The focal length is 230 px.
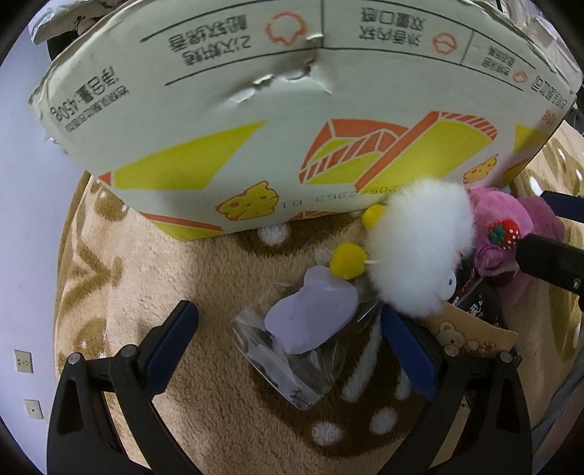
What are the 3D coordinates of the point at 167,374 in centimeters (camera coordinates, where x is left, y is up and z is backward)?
(4.7, -5.2, -6.6)

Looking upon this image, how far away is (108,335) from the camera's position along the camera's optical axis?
0.084m

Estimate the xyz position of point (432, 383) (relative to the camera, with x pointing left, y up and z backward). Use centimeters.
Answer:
(-4.9, -4.9, -5.3)

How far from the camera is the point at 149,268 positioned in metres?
0.098

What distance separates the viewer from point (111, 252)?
0.102 metres

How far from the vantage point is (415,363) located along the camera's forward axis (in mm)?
66

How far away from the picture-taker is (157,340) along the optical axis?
0.069 m

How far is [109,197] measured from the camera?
123 mm

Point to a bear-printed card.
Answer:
(471, 336)

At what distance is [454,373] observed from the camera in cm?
4.9

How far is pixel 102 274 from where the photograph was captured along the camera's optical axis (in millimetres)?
100
